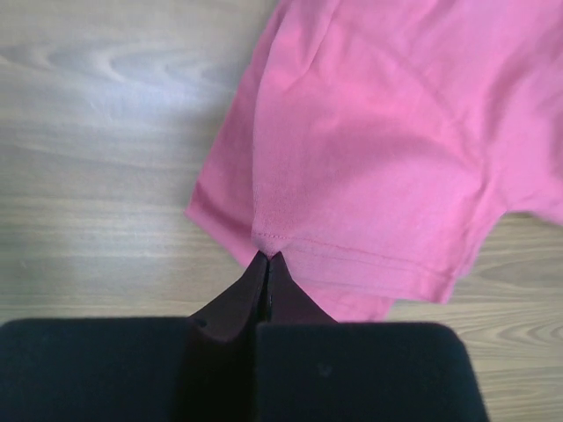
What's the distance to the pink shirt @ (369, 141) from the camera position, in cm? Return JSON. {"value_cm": 24.7}
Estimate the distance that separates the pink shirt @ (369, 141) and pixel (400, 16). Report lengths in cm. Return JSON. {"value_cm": 8.4}
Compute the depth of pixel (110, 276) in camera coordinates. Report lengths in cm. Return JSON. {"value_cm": 25.3}
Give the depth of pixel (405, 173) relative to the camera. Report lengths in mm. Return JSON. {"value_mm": 254}
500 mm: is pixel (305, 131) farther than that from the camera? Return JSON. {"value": false}
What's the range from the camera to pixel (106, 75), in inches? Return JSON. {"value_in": 8.6}
